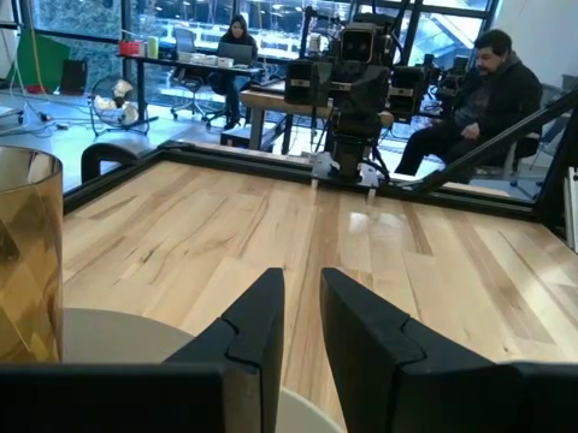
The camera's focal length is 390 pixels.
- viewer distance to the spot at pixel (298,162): 80.2 centimetres
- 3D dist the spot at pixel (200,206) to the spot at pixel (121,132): 375.3 centimetres
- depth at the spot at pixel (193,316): 35.1 centimetres
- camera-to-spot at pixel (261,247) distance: 49.3 centimetres
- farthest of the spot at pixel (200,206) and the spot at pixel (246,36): The spot at pixel (246,36)
